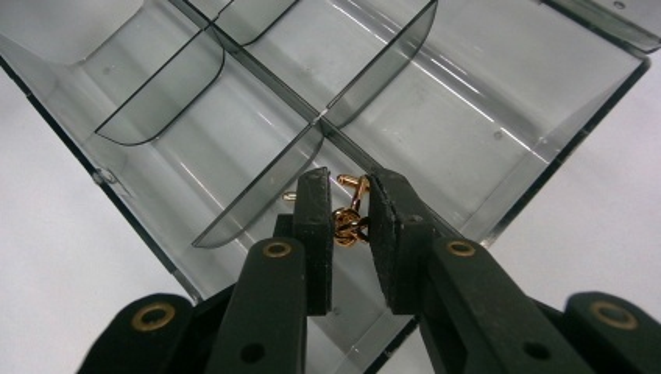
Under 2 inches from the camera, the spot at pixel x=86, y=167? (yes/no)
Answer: No
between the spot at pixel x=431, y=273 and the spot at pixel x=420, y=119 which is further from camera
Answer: The spot at pixel x=420, y=119
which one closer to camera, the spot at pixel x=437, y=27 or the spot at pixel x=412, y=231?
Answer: The spot at pixel x=412, y=231
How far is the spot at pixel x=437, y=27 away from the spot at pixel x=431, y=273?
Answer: Around 4.4 inches
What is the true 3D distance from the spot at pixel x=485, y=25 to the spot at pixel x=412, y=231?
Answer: Around 4.4 inches
